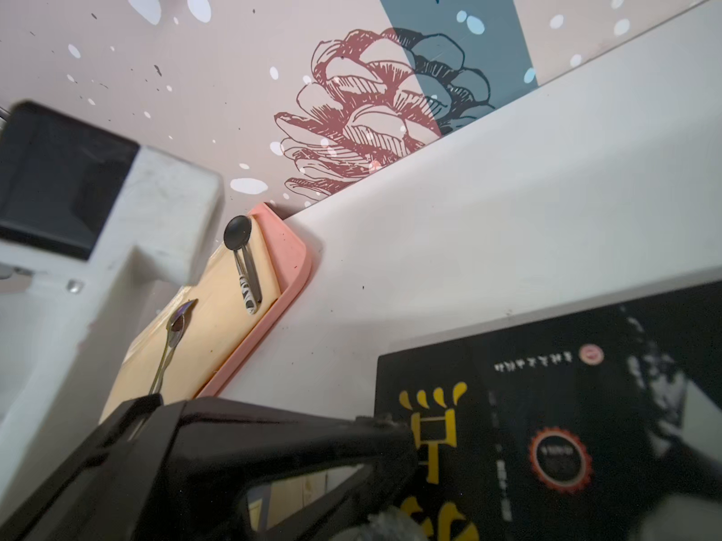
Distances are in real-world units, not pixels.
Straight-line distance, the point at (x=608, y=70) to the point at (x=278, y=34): 9.7 in.
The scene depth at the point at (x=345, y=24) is 9.3 in.
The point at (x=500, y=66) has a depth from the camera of 9.3 in.
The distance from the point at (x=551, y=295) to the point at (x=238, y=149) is 13.6 in.
